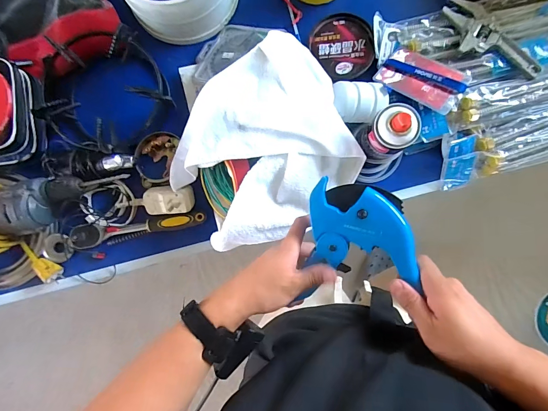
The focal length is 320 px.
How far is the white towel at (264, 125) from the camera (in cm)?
51.5
